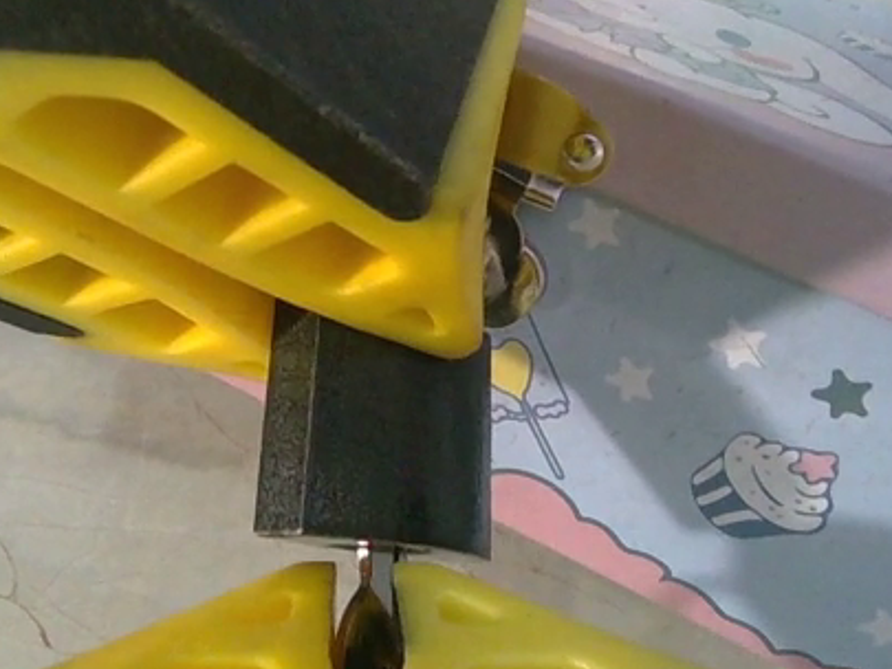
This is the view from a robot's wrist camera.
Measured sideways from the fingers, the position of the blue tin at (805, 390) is 5.8 centimeters to the right.
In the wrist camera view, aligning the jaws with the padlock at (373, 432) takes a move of 0.1 centimeters to the right and 2.0 centimeters up.
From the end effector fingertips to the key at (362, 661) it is 0.7 centimeters.
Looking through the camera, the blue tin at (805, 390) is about 11.3 centimeters away.
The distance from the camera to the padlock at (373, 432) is 8.9 centimeters.
